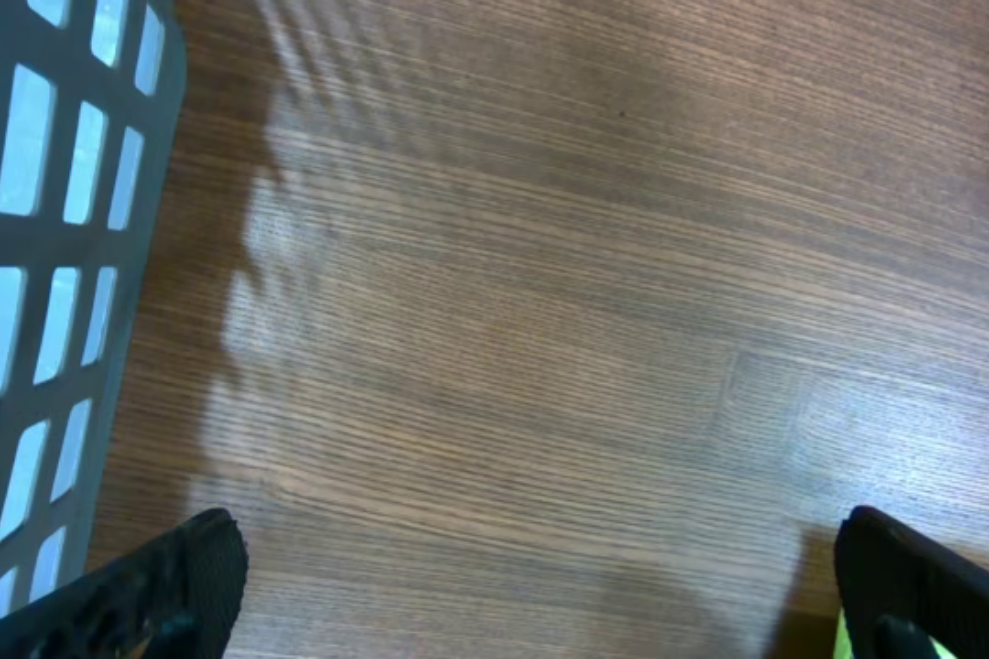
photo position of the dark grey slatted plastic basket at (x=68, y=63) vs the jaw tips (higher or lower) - higher
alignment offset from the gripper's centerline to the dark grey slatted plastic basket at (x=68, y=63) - 4.2 inches left, 2.7 inches up
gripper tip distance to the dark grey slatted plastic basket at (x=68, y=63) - 5.7 inches
